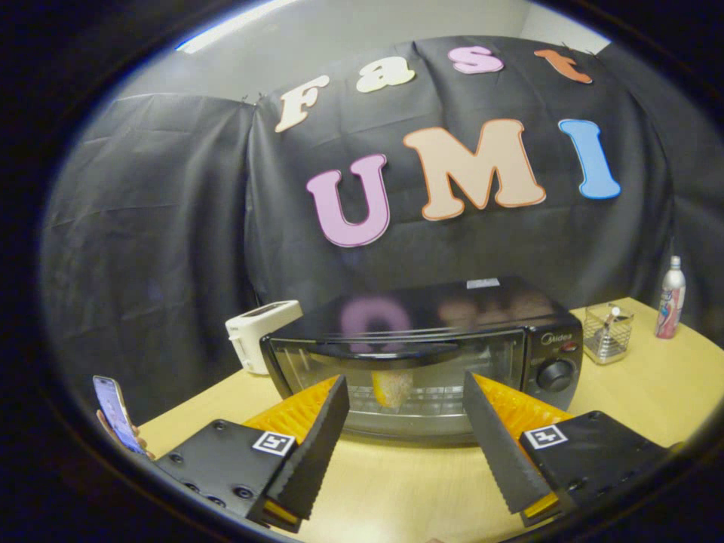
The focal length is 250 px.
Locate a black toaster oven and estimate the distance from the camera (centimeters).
column 439, row 347, 18.9 centimeters
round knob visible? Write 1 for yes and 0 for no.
1
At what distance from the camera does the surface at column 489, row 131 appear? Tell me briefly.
The estimated depth of the surface at column 489, row 131 from the camera is 53.3 centimeters.
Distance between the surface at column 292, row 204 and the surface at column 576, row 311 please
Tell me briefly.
The surface at column 292, row 204 and the surface at column 576, row 311 are 103.7 centimeters apart.
